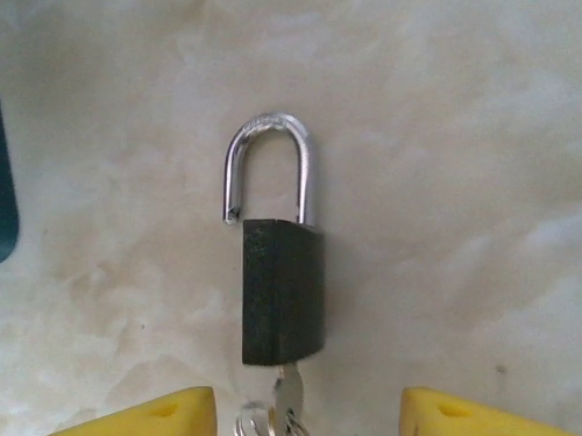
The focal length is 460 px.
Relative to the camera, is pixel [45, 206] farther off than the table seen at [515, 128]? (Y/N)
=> Y
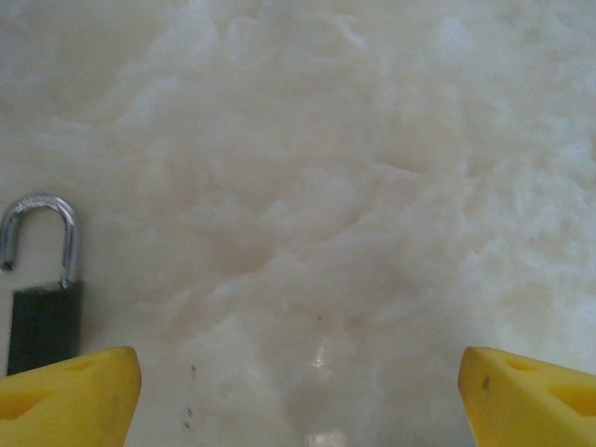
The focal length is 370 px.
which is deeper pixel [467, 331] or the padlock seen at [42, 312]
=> Pixel [467, 331] lies farther out.
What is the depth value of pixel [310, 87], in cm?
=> Depth: 15.3 cm.
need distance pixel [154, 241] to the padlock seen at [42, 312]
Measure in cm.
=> Looks like 4.3 cm.
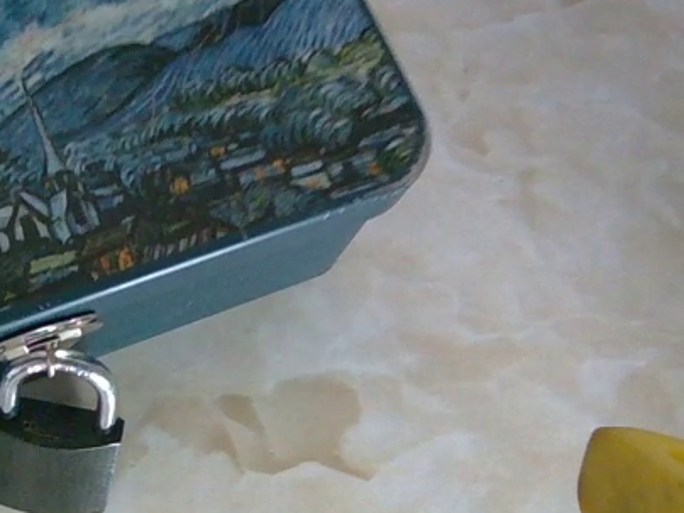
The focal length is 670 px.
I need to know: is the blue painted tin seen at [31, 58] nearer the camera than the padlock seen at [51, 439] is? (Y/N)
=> Y
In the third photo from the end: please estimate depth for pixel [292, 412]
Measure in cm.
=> 10.4 cm, roughly.
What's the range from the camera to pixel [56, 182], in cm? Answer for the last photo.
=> Depth: 11.7 cm.
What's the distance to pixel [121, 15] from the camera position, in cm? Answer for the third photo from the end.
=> Looks like 14.8 cm.
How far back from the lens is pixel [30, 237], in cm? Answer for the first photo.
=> 15.3 cm.
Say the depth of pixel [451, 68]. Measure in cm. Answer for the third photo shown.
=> It's 23.5 cm away.
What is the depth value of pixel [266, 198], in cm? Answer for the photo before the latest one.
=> It's roughly 14.7 cm from the lens.
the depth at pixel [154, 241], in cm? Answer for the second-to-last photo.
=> Somewhere near 13.8 cm.
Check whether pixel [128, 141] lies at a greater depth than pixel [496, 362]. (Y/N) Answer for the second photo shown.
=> Y
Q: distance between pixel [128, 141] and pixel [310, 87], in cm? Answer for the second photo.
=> The distance is about 7.6 cm.
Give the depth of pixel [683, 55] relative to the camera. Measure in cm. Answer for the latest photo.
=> I'd estimate 26.0 cm.
